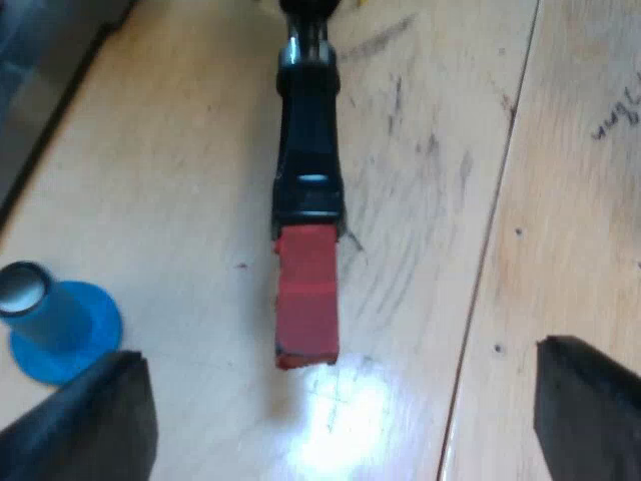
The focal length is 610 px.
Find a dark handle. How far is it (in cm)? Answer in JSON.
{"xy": [305, 140], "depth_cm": 21.9}
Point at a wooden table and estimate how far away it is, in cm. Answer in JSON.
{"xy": [170, 150], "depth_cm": 34.6}
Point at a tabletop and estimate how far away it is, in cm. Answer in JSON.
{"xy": [561, 251], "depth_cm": 33.6}
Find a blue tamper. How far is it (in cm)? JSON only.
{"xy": [60, 321], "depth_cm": 25.4}
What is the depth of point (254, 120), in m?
0.358
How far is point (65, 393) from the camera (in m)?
0.098
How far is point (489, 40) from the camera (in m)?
0.394
